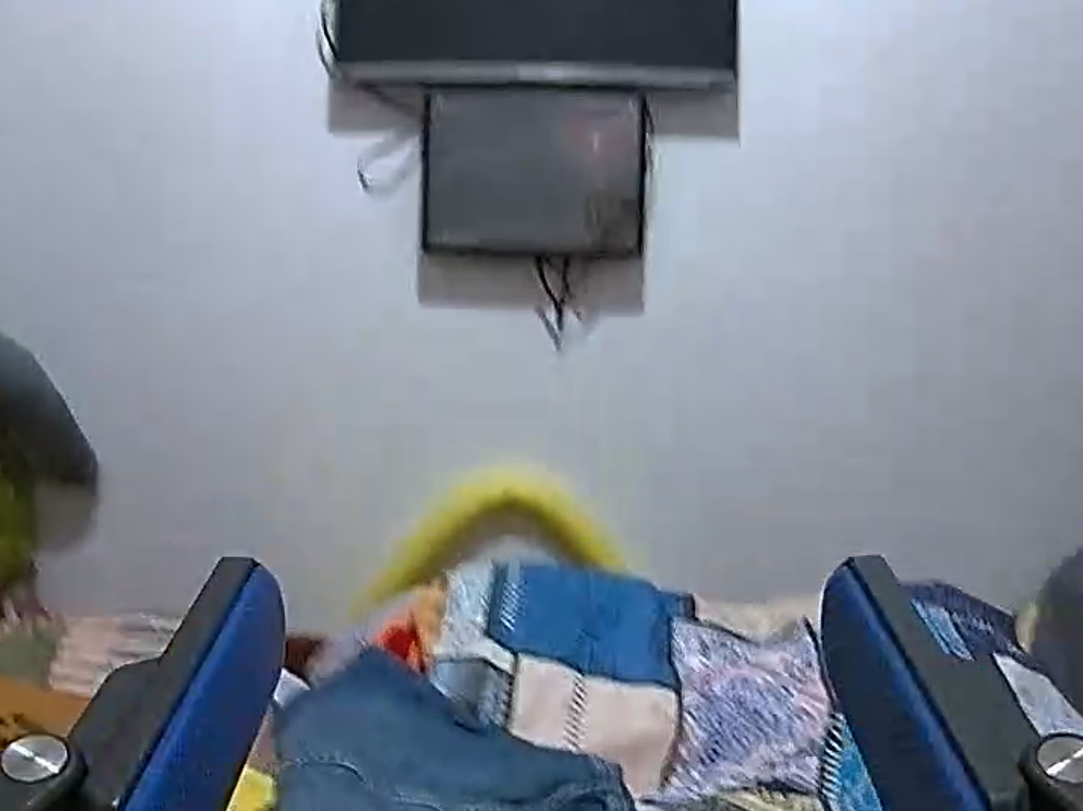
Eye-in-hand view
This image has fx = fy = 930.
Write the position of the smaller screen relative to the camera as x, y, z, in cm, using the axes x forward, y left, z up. (161.8, 3.0, 28.2)
